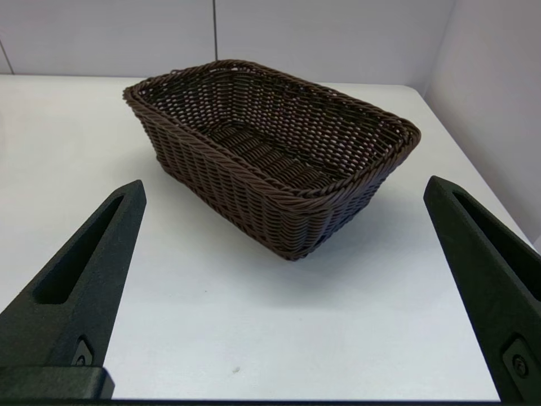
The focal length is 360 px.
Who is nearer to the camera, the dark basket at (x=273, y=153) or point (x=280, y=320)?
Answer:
point (x=280, y=320)
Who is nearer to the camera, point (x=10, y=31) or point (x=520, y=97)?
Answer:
point (x=520, y=97)
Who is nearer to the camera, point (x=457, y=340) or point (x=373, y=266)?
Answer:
point (x=457, y=340)
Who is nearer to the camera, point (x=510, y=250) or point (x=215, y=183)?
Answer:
point (x=510, y=250)
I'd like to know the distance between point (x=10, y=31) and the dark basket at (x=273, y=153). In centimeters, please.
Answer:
57.4 centimetres
